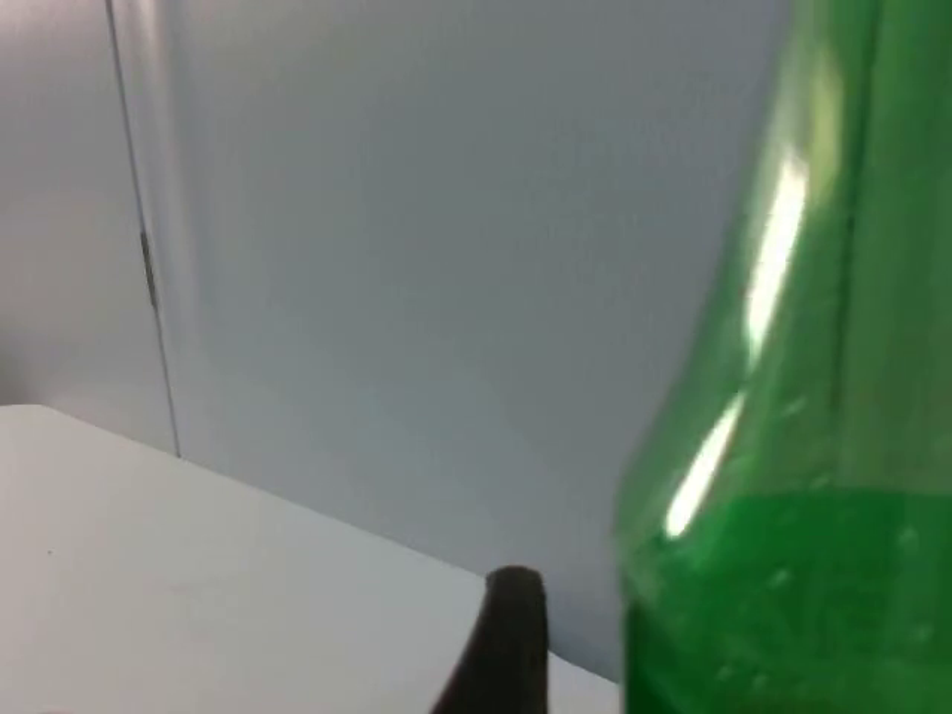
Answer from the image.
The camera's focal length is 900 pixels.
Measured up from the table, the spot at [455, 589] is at 0 mm.
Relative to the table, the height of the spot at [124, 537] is 0 mm.
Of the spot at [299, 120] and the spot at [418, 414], the spot at [299, 120] is higher.
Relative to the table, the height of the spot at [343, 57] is 231 mm.
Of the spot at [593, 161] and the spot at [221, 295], the spot at [593, 161] is higher.
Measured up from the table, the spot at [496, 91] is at 214 mm.
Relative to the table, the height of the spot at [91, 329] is 77 mm.
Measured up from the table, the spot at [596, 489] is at 64 mm.
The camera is 212 mm above the table.
